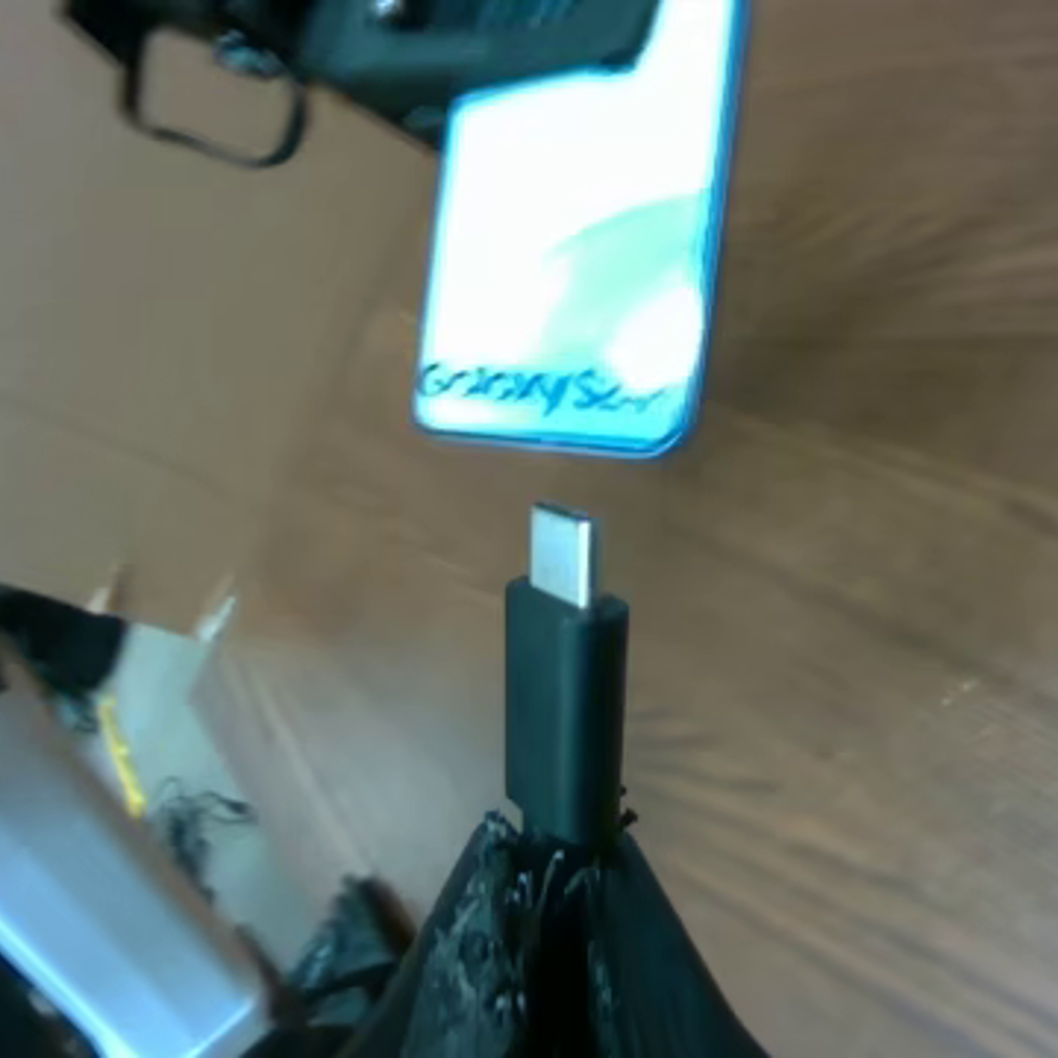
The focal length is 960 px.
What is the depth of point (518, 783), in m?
0.086
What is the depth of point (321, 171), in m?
0.870
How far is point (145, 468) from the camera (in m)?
0.855
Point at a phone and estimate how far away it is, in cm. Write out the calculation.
Position in the image: (571, 292)
Opposite edges: (553, 448), (597, 72)
Size in pixels = √((597 - 553)² + (448 - 72)²) = 379 px
Physical size ≈ 8.5 cm
Distance from the camera = focal length · physical size / size in pixels = 960 · 8.5 / 379 = 21.5 cm
